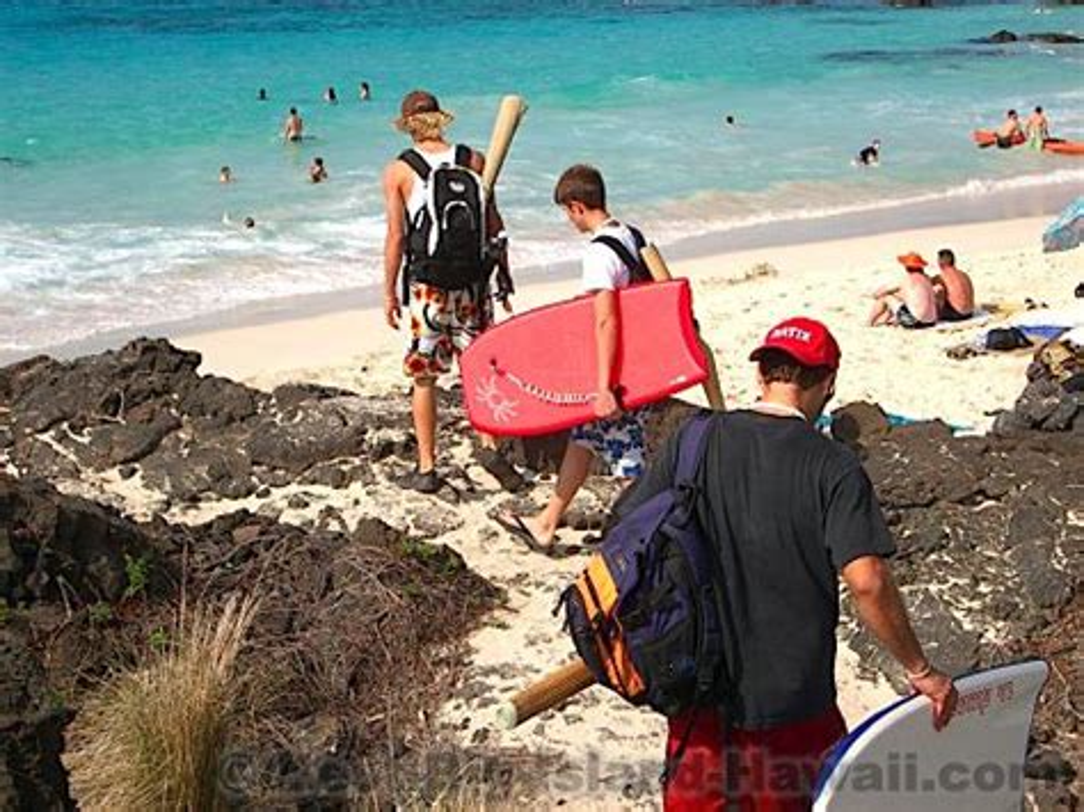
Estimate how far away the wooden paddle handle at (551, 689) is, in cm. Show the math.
Edges: (497, 723), (590, 670)
Actual size ≈ 24.2 cm
Size in the image = sqrt((590 - 497)^2 + (723 - 670)^2) = 107 px
Focal length ≈ 1520 px
Distance from the camera = focal length * actual size / size in the image = 1520 * 24.2 / 107 = 343.8 cm
